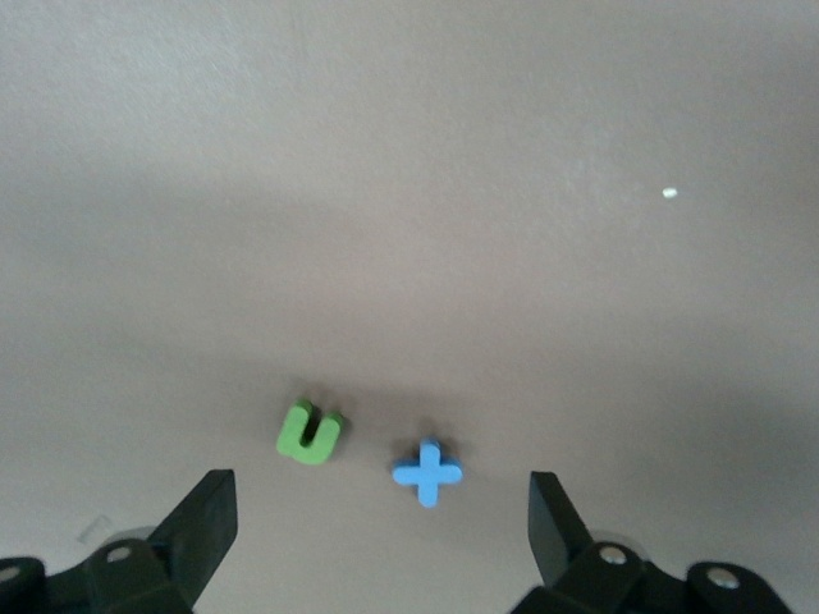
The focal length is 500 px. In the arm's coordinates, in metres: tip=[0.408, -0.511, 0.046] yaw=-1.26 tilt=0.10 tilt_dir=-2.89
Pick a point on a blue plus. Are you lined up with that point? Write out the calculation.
Blue plus: pixel (433, 470)
Spot straight below the gripper: (390, 429)
Offset right in the image ≈ 0.019 m
Offset up in the image ≈ -0.016 m
Image right, in the arm's axes = (cos(yaw), sin(yaw)) = (cos(-1.26), sin(-1.26)) = (0.306, -0.952)
Image up, in the arm's axes = (-sin(yaw), cos(yaw)) = (0.952, 0.306)
Move = offset right · image right + offset up · image up = 0.019 · (0.306, -0.952) + (-0.016) · (0.952, 0.306) = (-0.009, -0.023) m
Target = tip + move = (0.408, -0.511) + (-0.009, -0.023) = (0.399, -0.534) m
Distance to move = √((-0.009)² + (-0.023)²) = 0.025 m
Lined up (within 0.02 m)? 0.025 ≥ 0.02, so no
